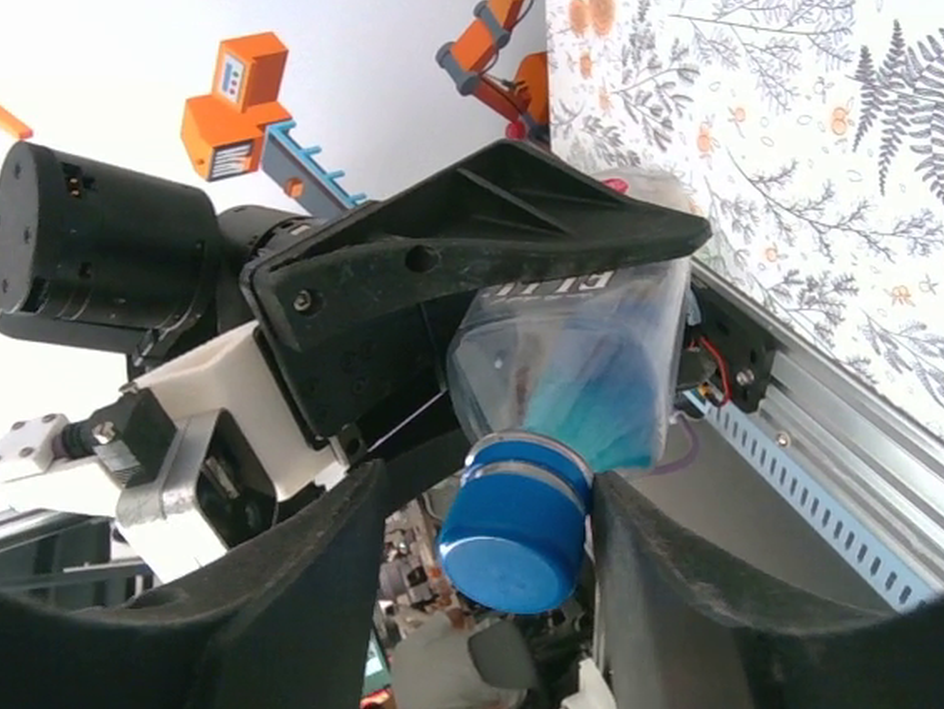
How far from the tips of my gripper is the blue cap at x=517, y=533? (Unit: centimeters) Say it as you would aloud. three centimetres
